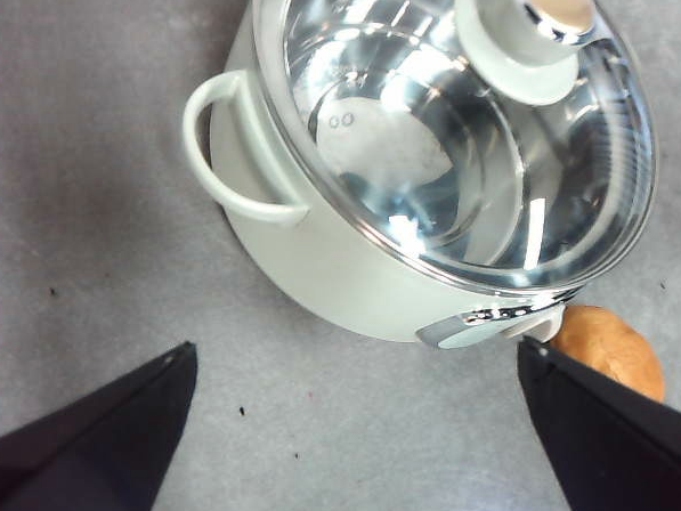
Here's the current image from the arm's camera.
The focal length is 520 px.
The lid at [440, 148] is farther from the camera than the potato at [610, 347] by 2.1 inches.
Judging by eye, point [559, 115] is 13.7 inches from the camera.
The camera sees point [354, 364] at a depth of 13.5 inches.
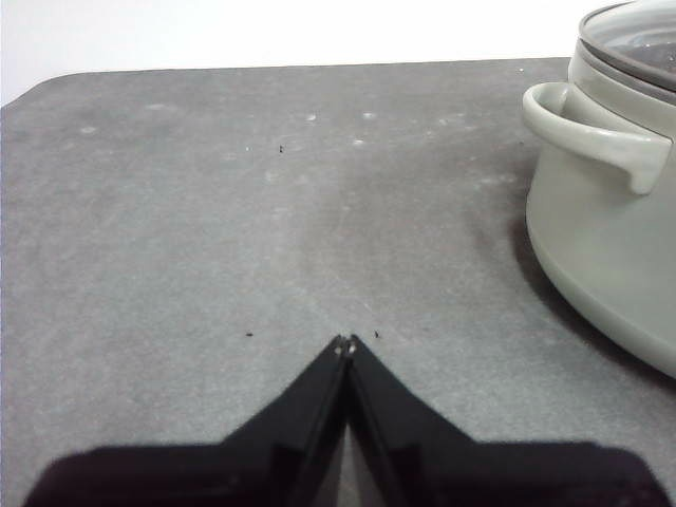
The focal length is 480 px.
Point [415, 187] is farther from the camera than point [321, 254] by 2.9 inches.
Judging by eye, the bare grey table at [212, 243] is 13.5 inches from the camera.
The camera sees point [395, 151] at a depth of 18.2 inches.
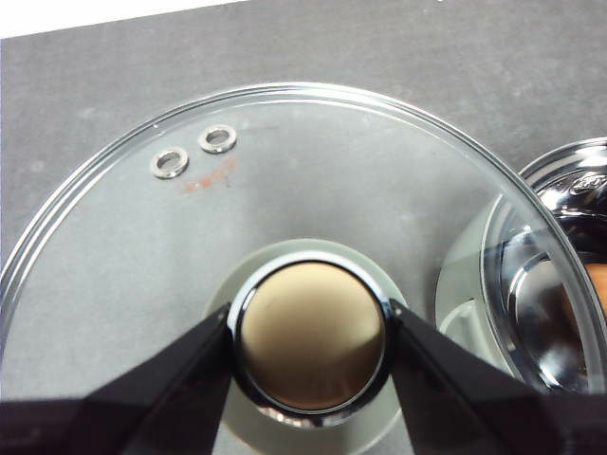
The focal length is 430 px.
Judging by eye, point [297, 35] is 22.8 inches from the camera.
The camera sees point [495, 44] at a depth of 21.8 inches.
